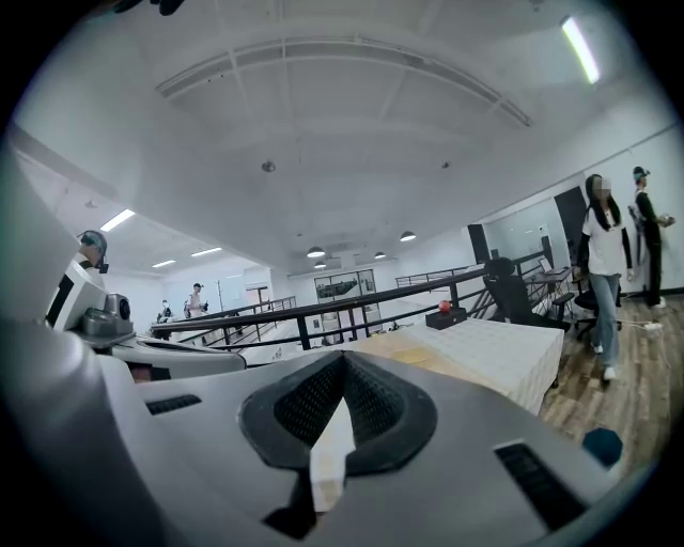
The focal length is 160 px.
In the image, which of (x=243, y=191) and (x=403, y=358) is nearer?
(x=403, y=358)

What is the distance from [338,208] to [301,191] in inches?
50.01

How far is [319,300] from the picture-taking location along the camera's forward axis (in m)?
7.484

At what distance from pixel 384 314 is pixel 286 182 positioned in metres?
6.976

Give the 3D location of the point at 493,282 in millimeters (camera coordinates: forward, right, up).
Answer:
(991, 1155, -87)

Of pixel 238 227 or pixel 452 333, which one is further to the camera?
pixel 238 227

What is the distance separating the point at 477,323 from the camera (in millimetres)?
770

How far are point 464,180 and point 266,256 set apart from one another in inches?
250.77

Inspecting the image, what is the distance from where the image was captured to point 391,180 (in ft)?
11.354

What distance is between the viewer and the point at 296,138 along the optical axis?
6.257 ft

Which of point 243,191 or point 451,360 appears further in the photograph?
point 243,191

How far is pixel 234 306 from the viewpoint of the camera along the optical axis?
487.5 cm

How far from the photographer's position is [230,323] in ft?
3.481

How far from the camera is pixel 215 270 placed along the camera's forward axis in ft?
15.878

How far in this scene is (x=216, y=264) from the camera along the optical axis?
488.3 centimetres

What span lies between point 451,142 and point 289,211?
3940 mm

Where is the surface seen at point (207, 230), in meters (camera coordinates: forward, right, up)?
(2.259, -2.384, 0.718)
